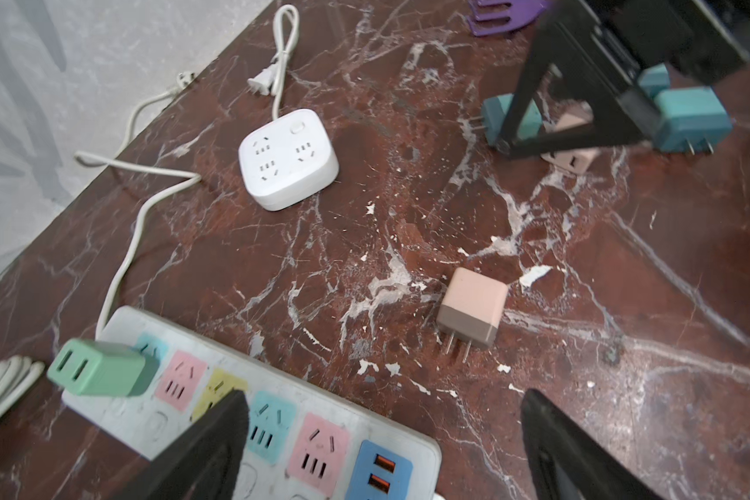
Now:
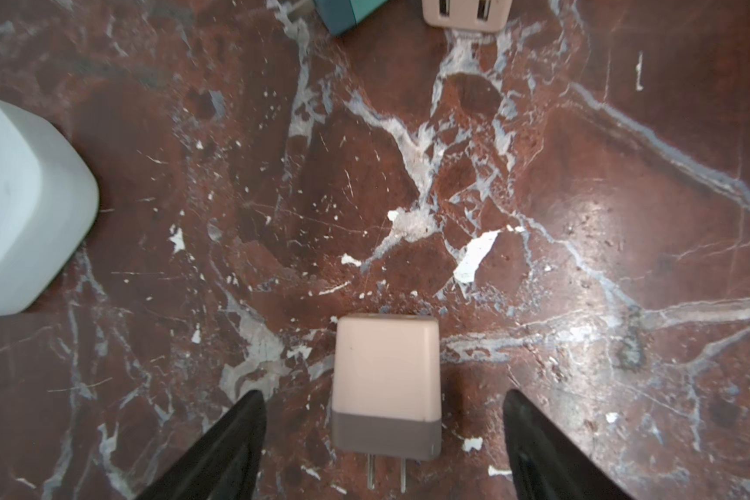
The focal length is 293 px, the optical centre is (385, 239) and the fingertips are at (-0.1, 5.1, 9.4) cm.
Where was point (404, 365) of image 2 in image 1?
[486, 296]
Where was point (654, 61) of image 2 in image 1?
[662, 217]
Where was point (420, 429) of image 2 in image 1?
[486, 327]
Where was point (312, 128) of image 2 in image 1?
[463, 183]
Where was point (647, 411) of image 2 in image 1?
[612, 388]
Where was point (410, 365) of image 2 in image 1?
[489, 297]
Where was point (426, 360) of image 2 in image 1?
[498, 299]
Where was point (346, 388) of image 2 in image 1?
[452, 295]
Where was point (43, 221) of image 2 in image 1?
[319, 173]
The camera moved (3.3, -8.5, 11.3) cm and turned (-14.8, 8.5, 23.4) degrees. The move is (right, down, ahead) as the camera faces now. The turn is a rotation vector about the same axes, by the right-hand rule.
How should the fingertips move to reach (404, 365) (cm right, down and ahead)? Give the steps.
Match in image 1: (486, 296)
Lens distortion: small
Without the rotation = (486, 296) rotated by (14.8, -8.5, -23.4) degrees = (439, 186)
Disparity in y = 186 - 365 = -179 px
Pixels from centre = 186 - 239 = -53 px
Depth = (focal length * move down - pixels from centre * move ahead) / disparity = (293 * (-8.5) - (-53) * 11.3) / (-179) = (-2490.5 - (-598.9)) / (-179) = -1891.6 / (-179) = 10.6 cm
Right of the camera ~ 0.7 cm
Down from the camera ~ 4.2 cm
From the fingertips = (right, down, depth) - fingertips = (0.7, 4.2, 10.6) - (-0.1, 5.1, 9.4) = (0.8, -0.9, 1.2) cm
Would closing now pinch that exact spot? maybe
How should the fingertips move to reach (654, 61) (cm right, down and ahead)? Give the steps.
Match in image 1: (662, 217)
Lens distortion: small
Without the rotation = (662, 217) rotated by (14.8, -8.5, -23.4) degrees = (568, 46)
Disparity in x = 568 - 654 = -86 px
Pixels from centre = 568 - 385 = 183 px
Depth = (focal length * move right - pixels from centre * move ahead) / disparity = (293 * 3.3 - 183 * 11.3) / (-86) = (966.9 - 2067.9) / (-86) = -1101 / (-86) = 12.8 cm
Right of the camera ~ 11.8 cm
Down from the camera ~ -7.3 cm
From the fingertips = (right, down, depth) - fingertips = (11.8, -7.3, 12.8) - (-0.1, 5.1, 9.4) = (11.9, -12.4, 3.4) cm
Would closing now pinch that exact spot? no
